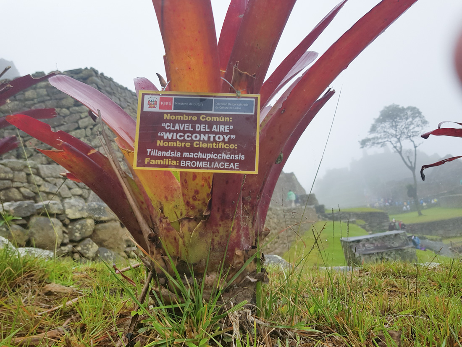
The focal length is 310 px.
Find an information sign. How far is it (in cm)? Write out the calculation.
Position in the image: (198, 132)
Edge pixels: (137, 130), (258, 134)
Size in pixels = √((258 - 137)² + (134 - 130)²) = 121 px
Physical size ≈ 18.5 cm
Depth = focal length × physical size / size in pixels = 310 × 18.5 / 121 = 47.4 cm
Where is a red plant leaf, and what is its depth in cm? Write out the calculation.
Position in the image: (98, 184)
Edge pixels: (60, 146), (147, 248)
Size in pixels = √((147 - 60)² + (248 - 146)²) = 134 px
Physical size ≈ 23.9 cm
Depth = focal length × physical size / size in pixels = 310 × 23.9 / 134 = 55.3 cm
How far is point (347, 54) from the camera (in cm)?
46.9
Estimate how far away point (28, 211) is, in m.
2.340
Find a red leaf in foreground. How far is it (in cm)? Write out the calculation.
Position in the image: (287, 154)
Edge pixels: (253, 217), (329, 89)
Size in pixels = √((329 - 253)² + (217 - 89)²) = 149 px
Physical size ≈ 29.4 cm
Depth = focal length × physical size / size in pixels = 310 × 29.4 / 149 = 61.2 cm
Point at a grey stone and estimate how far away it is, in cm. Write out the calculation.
Position in the image: (110, 236)
Edge pixels: (95, 227), (124, 245)
Size in pixels = √((124 - 95)² + (245 - 227)²) = 34 px
Physical size ≈ 27.8 cm
Depth = focal length × physical size / size in pixels = 310 × 27.8 / 34 = 253.5 cm
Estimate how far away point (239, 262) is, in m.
0.501
